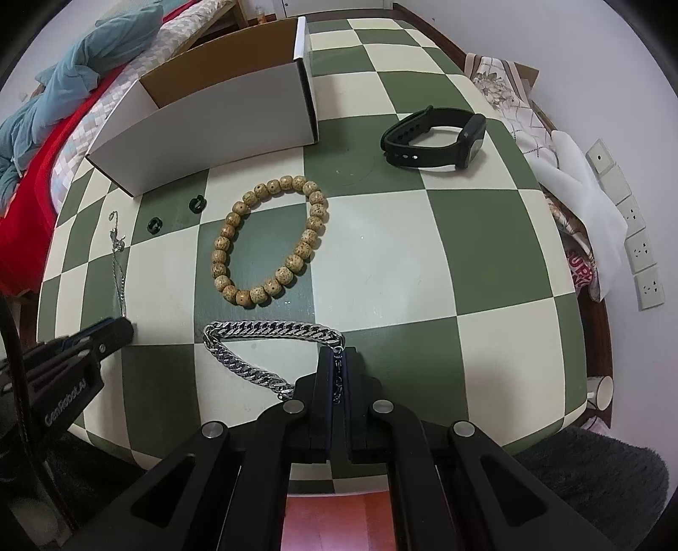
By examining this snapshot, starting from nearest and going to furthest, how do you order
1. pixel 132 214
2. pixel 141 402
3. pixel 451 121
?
pixel 141 402 < pixel 451 121 < pixel 132 214

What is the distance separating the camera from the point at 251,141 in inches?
6.25

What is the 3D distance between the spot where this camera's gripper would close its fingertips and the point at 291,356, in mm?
26

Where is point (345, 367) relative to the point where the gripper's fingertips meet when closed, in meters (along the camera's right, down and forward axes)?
(0.003, -0.003, -0.022)

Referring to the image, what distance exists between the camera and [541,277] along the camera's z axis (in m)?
0.13

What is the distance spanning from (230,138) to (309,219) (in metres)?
0.09

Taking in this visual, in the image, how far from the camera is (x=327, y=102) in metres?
0.18

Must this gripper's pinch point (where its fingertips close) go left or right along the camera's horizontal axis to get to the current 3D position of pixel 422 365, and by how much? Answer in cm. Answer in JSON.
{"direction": "right", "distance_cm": 4.4}

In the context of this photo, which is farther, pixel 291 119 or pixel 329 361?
pixel 291 119

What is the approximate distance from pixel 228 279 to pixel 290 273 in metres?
0.04

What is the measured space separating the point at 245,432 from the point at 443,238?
0.14 m

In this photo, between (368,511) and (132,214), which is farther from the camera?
(132,214)

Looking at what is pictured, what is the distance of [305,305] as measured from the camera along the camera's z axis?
142mm

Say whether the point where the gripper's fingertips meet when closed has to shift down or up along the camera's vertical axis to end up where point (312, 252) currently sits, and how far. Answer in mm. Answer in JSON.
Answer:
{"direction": "up", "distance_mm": 57}

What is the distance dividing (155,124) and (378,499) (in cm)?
27.1

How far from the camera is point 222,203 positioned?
16.5 cm

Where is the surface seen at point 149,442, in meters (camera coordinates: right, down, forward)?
(-0.133, 0.110, 0.125)

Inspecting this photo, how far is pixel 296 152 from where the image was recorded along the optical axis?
0.17 m

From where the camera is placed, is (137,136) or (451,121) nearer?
(137,136)

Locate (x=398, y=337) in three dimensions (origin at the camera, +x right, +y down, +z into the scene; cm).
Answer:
(3.2, 2.6, 13.3)

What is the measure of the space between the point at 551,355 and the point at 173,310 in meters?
0.25

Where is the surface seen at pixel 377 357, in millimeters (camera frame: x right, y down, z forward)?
(21, 36, 132)

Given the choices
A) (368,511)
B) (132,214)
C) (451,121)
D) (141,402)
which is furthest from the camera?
(132,214)

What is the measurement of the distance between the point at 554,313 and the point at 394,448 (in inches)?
5.70

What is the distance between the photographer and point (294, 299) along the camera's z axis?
143 millimetres

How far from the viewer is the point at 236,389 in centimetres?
13.2

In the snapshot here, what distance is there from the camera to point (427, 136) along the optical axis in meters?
0.17
